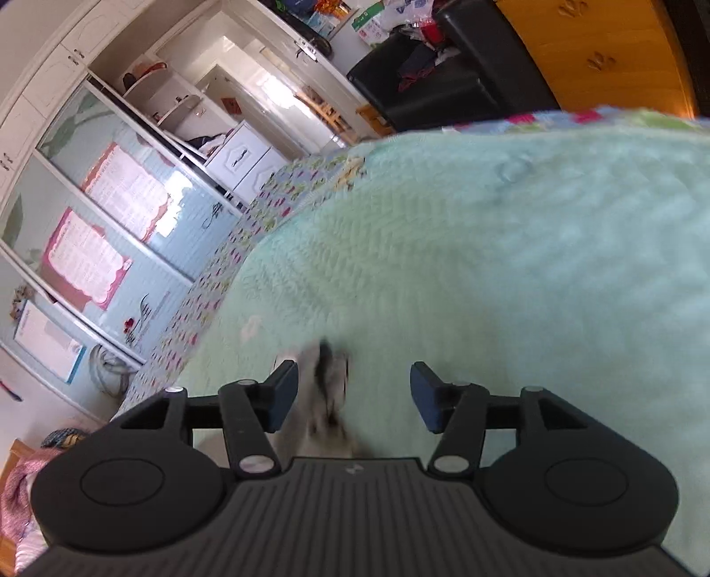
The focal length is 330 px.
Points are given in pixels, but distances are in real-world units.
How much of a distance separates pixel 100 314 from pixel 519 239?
250.7cm

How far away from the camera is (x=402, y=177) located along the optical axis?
30.7cm

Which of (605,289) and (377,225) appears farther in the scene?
(377,225)

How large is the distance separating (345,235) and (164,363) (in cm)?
71.4

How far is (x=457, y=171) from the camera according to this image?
24.5 centimetres

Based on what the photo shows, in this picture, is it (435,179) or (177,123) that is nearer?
(435,179)

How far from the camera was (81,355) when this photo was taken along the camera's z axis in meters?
1.725

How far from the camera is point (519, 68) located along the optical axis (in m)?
0.689

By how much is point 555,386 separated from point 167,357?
89.1 cm

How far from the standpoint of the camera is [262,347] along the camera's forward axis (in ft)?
1.115

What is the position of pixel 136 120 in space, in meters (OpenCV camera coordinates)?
(-1.373, -1.059, 1.544)

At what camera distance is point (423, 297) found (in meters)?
0.204

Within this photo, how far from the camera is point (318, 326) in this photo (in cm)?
27.9

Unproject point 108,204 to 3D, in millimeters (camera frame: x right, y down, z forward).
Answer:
(-1590, -542, 1652)

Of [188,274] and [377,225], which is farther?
[188,274]

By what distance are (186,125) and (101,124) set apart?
619 mm

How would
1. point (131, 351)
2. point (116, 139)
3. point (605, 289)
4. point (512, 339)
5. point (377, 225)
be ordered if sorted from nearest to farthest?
point (605, 289)
point (512, 339)
point (377, 225)
point (116, 139)
point (131, 351)

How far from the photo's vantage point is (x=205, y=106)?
1734 millimetres

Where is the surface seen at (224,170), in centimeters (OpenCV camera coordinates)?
(-83.0, -74.9, 189.4)

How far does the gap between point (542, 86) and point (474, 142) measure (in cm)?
82.9

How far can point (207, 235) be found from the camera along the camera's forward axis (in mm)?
1998

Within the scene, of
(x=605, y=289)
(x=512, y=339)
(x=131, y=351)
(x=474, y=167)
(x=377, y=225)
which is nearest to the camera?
(x=605, y=289)

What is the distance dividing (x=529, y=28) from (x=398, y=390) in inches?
38.29
